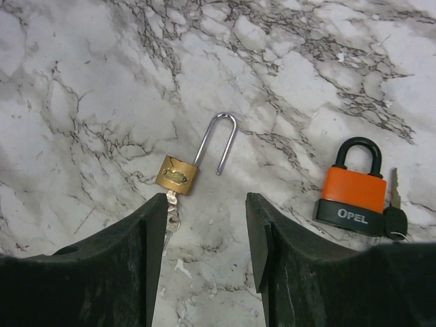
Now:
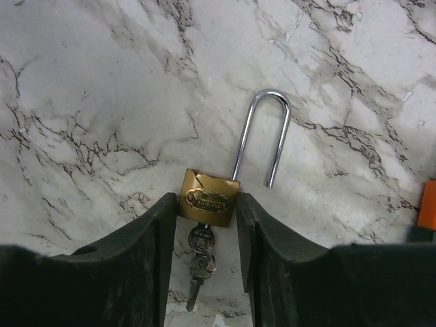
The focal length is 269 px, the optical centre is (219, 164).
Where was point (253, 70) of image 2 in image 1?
[214, 98]
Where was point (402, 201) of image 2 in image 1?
[311, 185]
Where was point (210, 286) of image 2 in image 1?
[175, 237]
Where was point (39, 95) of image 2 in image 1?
[89, 111]
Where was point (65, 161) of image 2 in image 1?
[97, 150]
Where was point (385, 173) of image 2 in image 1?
[299, 165]
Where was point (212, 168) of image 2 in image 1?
[183, 158]
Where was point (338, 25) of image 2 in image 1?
[268, 72]
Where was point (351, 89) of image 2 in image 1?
[277, 110]
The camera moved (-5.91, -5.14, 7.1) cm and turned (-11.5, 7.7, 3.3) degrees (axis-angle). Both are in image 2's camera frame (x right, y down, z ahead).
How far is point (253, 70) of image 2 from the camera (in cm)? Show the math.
Match in image 1: (214, 98)
Lens distortion: small
Corrected for the turn = (214, 98) rotated by (11.5, -7.7, -3.3) degrees = (170, 37)
Parallax in x = 170 - 253 = -83 px
Pixels from centre = 170 - 219 = -49 px
Depth = (focal length * move right - pixels from centre * move ahead) / parallax = (269 * (-5.91) - (-49) * 7.1) / (-83) = (-1589.79 - (-347.9)) / (-83) = -1241.89 / (-83) = 15.0 cm
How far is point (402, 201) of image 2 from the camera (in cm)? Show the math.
Match in image 1: (311, 185)
Lens distortion: small
Corrected for the turn = (311, 185) rotated by (11.5, -7.7, -3.3) degrees = (272, 127)
Parallax in x = 272 - 402 = -130 px
Pixels from centre = 272 - 219 = 53 px
Depth = (focal length * move right - pixels from centre * move ahead) / parallax = (269 * (-5.91) - 53 * 7.1) / (-130) = (-1589.79 - 376.3) / (-130) = -1966.09 / (-130) = 15.1 cm
